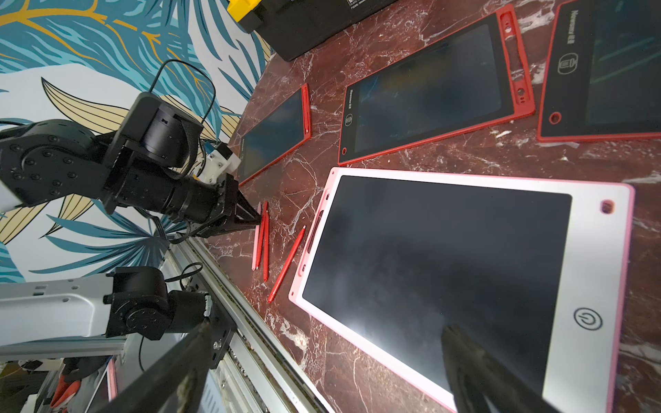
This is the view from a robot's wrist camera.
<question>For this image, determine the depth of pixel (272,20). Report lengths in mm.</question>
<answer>467</answer>
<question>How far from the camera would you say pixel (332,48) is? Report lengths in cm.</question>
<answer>47.3</answer>
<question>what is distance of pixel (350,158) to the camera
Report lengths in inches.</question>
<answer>13.3</answer>
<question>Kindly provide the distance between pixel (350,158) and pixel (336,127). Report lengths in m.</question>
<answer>0.077</answer>
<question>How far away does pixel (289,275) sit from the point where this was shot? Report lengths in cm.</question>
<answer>34.1</answer>
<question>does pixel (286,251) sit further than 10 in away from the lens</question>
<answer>Yes</answer>
